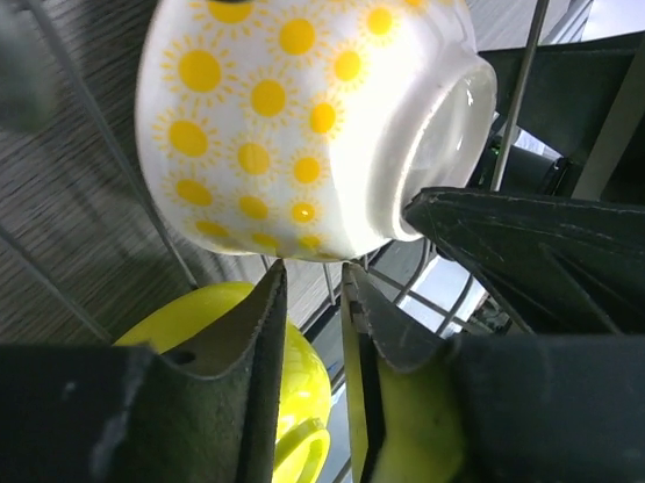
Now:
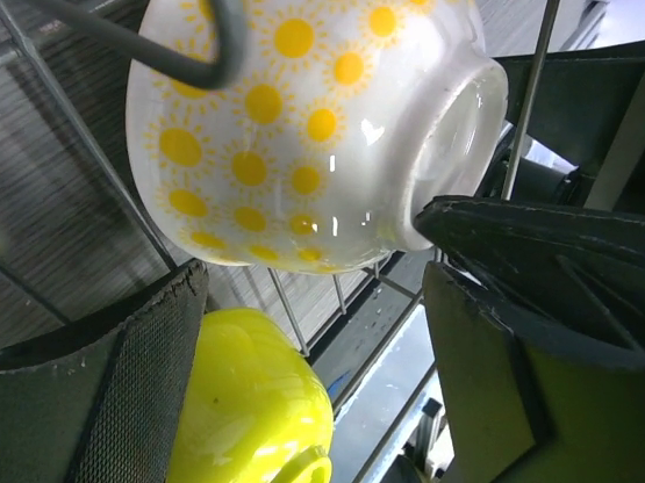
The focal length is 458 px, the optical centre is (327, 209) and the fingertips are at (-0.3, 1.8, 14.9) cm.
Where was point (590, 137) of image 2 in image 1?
[578, 127]
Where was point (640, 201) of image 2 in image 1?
[628, 188]
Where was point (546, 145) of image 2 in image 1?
[535, 136]
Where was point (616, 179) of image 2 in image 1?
[603, 167]
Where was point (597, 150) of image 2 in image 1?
[585, 139]
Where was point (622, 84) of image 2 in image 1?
[609, 75]
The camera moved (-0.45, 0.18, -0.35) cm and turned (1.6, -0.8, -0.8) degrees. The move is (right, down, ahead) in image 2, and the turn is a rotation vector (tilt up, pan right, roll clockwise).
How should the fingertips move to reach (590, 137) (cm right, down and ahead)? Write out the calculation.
Match in image 1: (578, 127)
Lens distortion: small
Without the rotation = (578, 127) rotated by (-1.6, 0.8, 0.8) degrees = (586, 143)
Disparity in y = 143 - 137 = 6 px, too small to triangulate
Depth by eye ≈ 16.8 cm
Right of the camera ≈ 9.8 cm
Down from the camera ≈ -2.7 cm
Offset = (right, down, depth) - fingertips = (9.8, -2.7, 16.8) - (-0.3, 1.8, 14.9) = (10.1, -4.5, 1.9) cm
Between the fingers? no
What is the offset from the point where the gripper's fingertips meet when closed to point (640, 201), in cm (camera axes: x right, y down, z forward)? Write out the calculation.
Match in image 1: (628, 188)
Lens distortion: small
Without the rotation = (628, 188) rotated by (-1.6, 0.8, 0.8) degrees = (637, 205)
Disparity in y = 205 - 201 = 4 px, too small to triangulate
Depth by eye ≈ 16.4 cm
Right of the camera ≈ 11.4 cm
Down from the camera ≈ -0.3 cm
Offset = (right, down, depth) - fingertips = (11.4, -0.3, 16.4) - (-0.3, 1.8, 14.9) = (11.7, -2.1, 1.5) cm
Between the fingers? no
